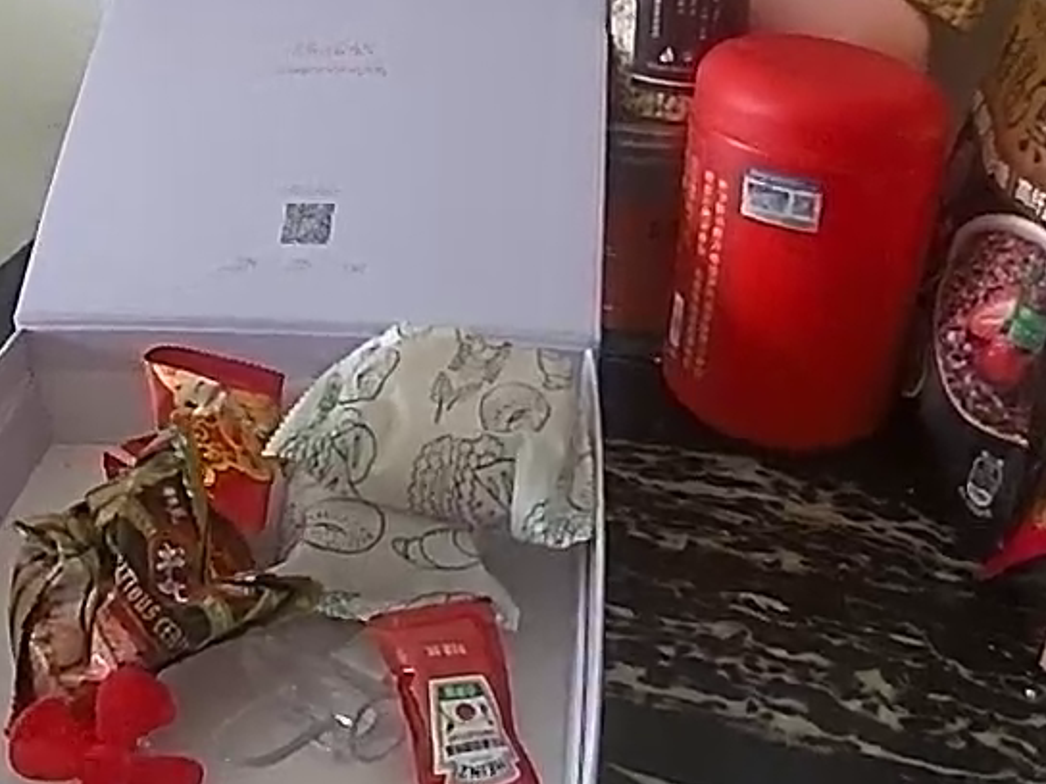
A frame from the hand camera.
Reply with right or left: which side of the red canister near (808, 137) is the white patterned pastry packet near (435, 423) on in the image?

left

Considering only the image's vertical axis, to reach the red canister near (808, 137), which way does the white patterned pastry packet near (435, 423) need to move?

up

Looking at this image, is the lavender box near (339, 102) placed to the right or the left of the red canister near (808, 137)?

left

In this photo, which way must the white patterned pastry packet near (435, 423) travel vertically to reach the lavender box near (339, 102): up or down?

up

